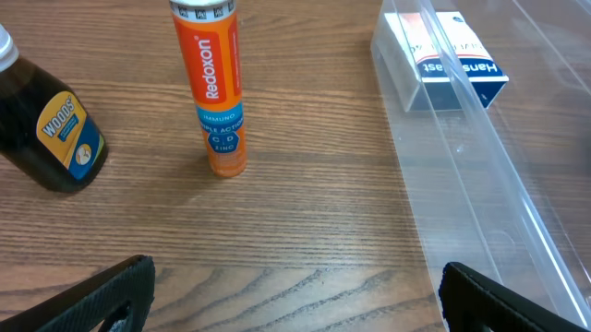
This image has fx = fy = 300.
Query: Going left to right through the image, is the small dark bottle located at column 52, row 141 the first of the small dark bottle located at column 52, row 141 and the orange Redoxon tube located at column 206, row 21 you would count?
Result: yes
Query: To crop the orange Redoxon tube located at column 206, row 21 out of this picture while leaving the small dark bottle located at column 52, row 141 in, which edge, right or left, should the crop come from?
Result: right
